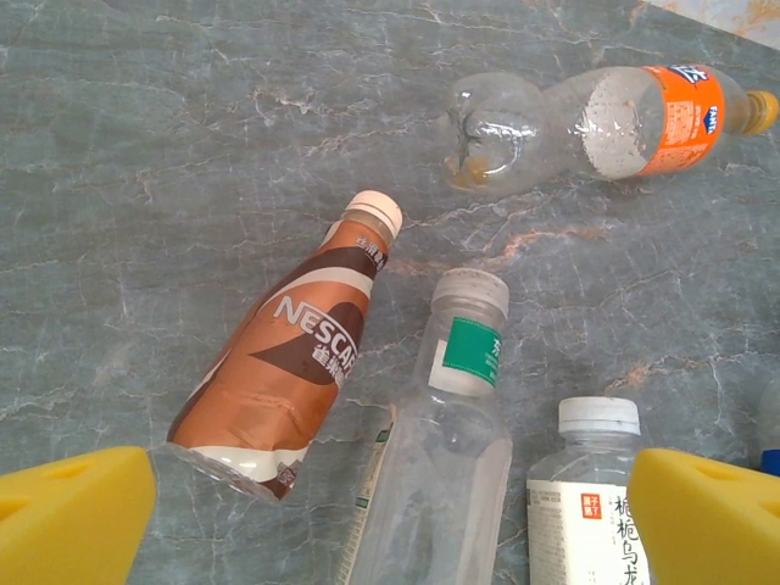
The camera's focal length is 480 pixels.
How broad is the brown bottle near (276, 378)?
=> 53 millimetres.
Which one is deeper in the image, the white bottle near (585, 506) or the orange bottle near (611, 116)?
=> The orange bottle.
